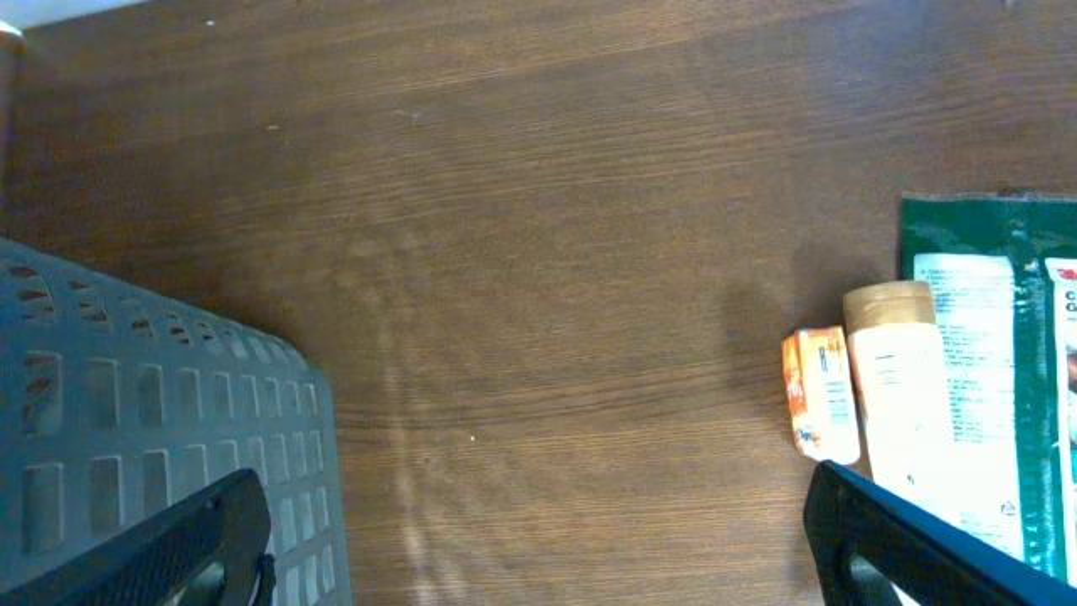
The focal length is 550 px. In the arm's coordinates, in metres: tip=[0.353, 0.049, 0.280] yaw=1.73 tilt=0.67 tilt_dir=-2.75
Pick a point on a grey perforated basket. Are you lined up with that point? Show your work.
Grey perforated basket: at (159, 396)
Going straight down, the gripper lands at: (611, 432)
Error right in the image ≈ -0.175 m
Error up in the image ≈ 0.019 m
Image right, in the arm's axes = (cos(yaw), sin(yaw)) = (cos(1.73), sin(1.73)) = (-0.159, 0.987)
Image up, in the arm's axes = (-sin(yaw), cos(yaw)) = (-0.987, -0.159)
Move = error right * image right + error up * image up = -0.175 * (-0.159, 0.987) + 0.019 * (-0.987, -0.159) = (0.009, -0.176) m
New position = tip + move = (0.353, 0.049) + (0.009, -0.176) = (0.362, -0.127) m
Distance to move = sqrt(0.009^2 + (-0.176)^2) = 0.176 m
Lined up (within 0.02 m)? 0.176 >= 0.02, so no
